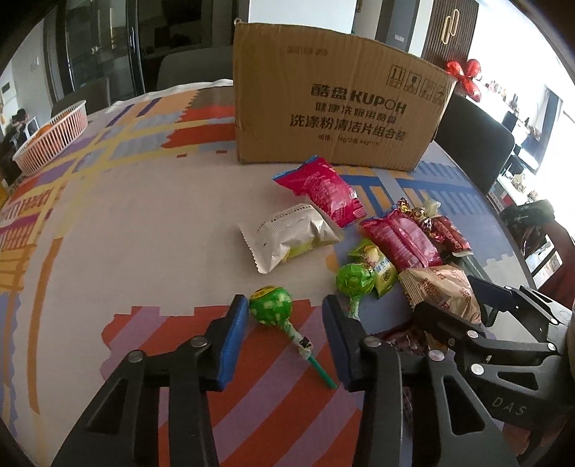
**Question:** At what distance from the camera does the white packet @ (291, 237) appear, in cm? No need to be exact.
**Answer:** 14

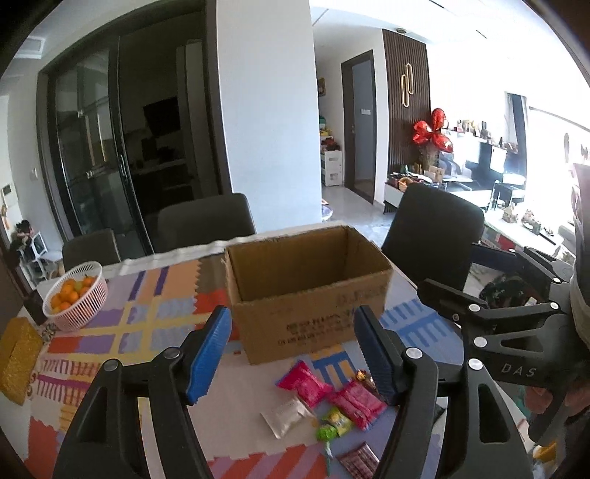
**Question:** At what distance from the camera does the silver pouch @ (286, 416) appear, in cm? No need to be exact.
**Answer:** 24

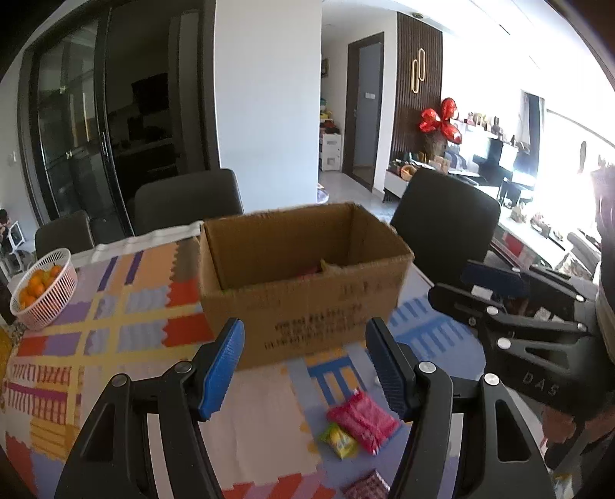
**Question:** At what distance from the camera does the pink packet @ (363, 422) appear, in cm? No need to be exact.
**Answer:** 21

